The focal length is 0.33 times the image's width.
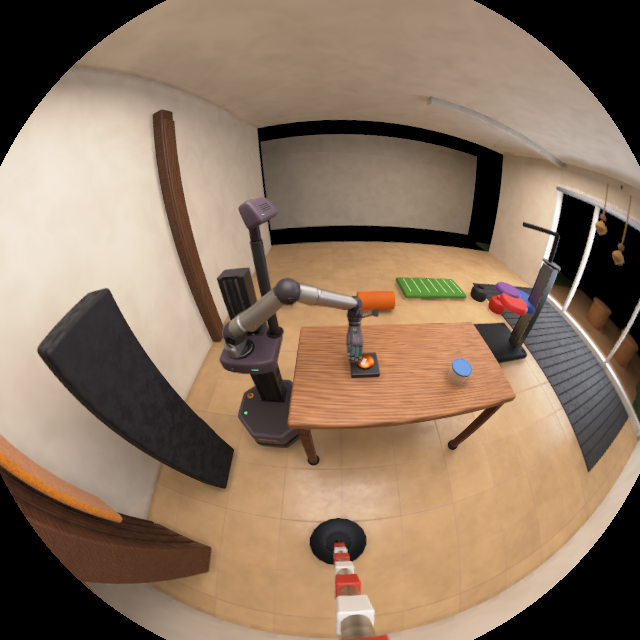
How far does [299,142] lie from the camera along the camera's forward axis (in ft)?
15.801

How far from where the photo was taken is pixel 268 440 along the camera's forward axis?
1267 mm

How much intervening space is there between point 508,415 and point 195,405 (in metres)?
2.990

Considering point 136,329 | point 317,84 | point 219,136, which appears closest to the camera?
point 136,329

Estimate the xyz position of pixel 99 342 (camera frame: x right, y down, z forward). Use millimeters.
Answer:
(-739, 75, 439)

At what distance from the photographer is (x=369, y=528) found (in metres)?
0.881

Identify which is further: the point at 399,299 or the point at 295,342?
the point at 399,299

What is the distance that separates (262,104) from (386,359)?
3.756 m

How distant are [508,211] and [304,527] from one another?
6921mm

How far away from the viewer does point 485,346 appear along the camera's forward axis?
3.458 feet

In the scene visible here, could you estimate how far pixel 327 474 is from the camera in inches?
48.45

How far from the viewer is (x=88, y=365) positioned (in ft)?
1.250

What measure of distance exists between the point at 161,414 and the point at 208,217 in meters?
2.297

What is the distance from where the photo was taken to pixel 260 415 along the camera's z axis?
4.512ft

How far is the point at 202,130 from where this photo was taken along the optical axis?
1.563 m

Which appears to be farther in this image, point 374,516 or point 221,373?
point 221,373

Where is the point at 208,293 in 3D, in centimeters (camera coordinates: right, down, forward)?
(-119.8, -28.5, 207.3)

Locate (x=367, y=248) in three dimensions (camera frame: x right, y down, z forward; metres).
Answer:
(1.082, -1.628, 4.605)

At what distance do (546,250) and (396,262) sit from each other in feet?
11.791

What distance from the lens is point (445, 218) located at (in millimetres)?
6001

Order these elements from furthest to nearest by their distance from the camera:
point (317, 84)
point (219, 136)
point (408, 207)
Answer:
1. point (408, 207)
2. point (219, 136)
3. point (317, 84)

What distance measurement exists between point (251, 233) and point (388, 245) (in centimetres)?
470.5

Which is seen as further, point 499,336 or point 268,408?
point 499,336
